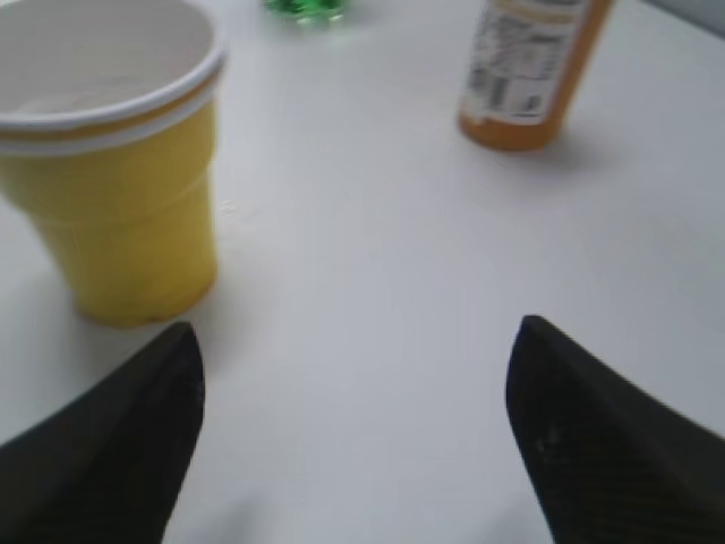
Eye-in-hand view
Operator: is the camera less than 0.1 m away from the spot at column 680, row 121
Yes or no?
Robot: No.
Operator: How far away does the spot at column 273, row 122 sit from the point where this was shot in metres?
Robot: 0.264
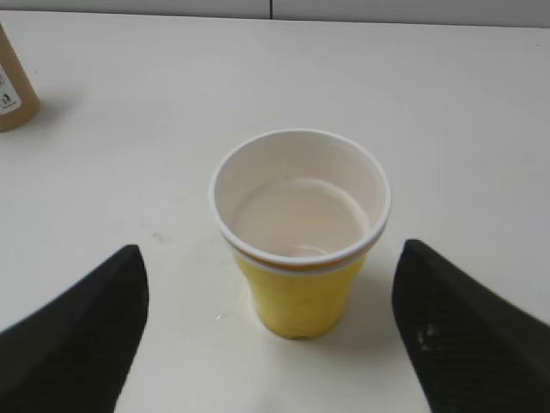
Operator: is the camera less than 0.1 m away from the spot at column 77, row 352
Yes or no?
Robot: Yes.
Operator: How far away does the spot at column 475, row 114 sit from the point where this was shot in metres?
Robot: 0.320
